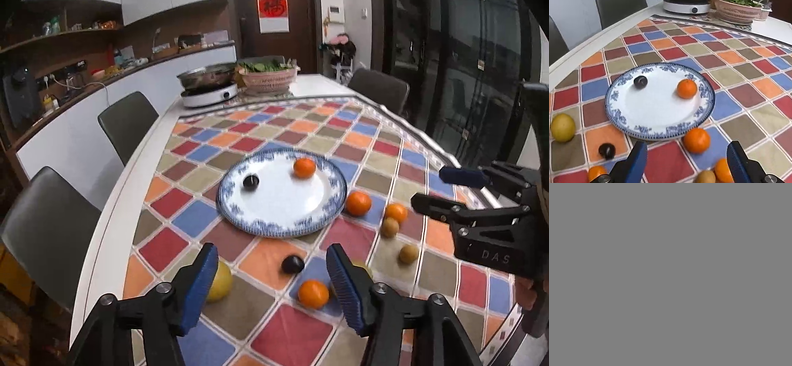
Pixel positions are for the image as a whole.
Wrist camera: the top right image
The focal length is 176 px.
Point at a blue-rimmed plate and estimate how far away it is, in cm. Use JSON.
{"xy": [616, 106], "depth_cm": 31.1}
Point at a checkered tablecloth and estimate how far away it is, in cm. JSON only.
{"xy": [756, 83], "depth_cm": 41.1}
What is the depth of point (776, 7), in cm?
190.3
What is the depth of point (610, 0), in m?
0.793
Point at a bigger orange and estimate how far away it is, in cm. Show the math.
Location: (696, 140)
Opposite edges: (689, 131), (705, 151)
Size in the image = sqrt((705 - 689)^2 + (151 - 131)^2) = 26 px
True size ≈ 3.8 cm
Distance = focal length * true size / size in the image = 176 * 3.8 / 26 = 25.7 cm
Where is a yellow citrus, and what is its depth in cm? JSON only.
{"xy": [562, 128], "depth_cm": 23.0}
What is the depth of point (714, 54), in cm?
50.2
